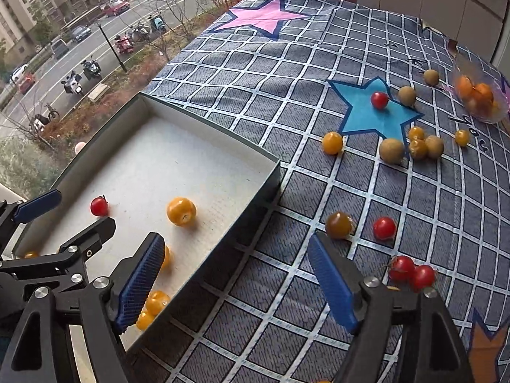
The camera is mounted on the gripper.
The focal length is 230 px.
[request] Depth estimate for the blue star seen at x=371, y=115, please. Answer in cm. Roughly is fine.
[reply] It's 22 centimeters away.
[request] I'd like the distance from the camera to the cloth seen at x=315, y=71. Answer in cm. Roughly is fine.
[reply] Approximately 27 centimeters.
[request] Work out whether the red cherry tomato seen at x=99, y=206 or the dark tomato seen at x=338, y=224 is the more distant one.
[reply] the red cherry tomato
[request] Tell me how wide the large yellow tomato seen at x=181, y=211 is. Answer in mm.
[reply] Somewhere near 26 millimeters.
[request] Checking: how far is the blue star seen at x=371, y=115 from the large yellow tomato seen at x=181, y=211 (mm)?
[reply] It comes to 224 millimeters.
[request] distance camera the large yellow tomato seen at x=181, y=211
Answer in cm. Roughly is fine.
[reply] Estimated at 18 centimeters.
